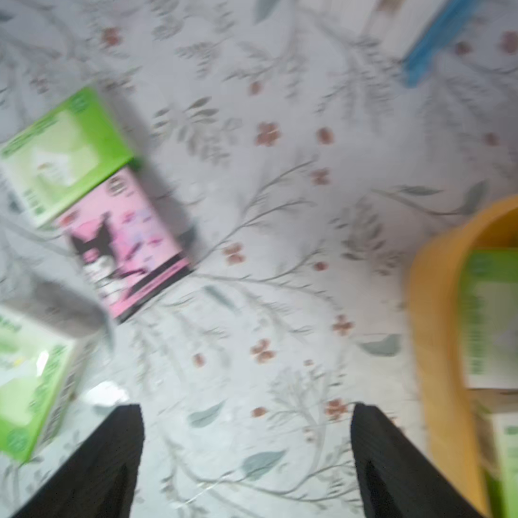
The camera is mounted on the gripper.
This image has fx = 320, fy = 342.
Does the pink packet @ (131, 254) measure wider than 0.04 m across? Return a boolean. True
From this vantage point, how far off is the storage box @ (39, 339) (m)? 0.187
